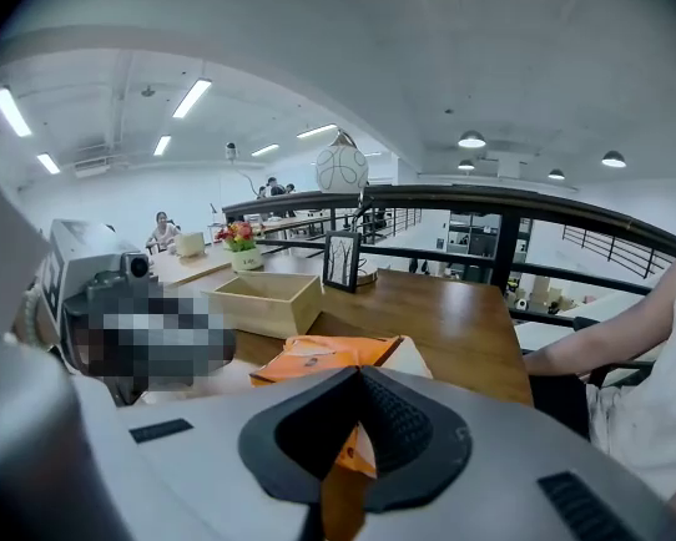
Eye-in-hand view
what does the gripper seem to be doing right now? reaching for an orange package
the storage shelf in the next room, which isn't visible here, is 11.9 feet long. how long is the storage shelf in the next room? the storage shelf in the next room is 11.9 feet long.
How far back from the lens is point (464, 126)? It's about 318 cm away.
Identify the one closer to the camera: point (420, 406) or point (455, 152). I'd say point (420, 406).
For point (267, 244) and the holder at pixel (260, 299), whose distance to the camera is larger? Point (267, 244) is farther.
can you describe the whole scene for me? a gripper is held over a brown wooden table with an orange package, an open wooden box, a small pot of colourful flowers and a black-framed picture on it. a black railing runs behind the table, and someone's arm is visible on the right. further back there's a bright white room with long ceiling lights and a few people around other tables.
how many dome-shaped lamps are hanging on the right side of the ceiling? four
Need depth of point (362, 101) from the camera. 206 cm, roughly.
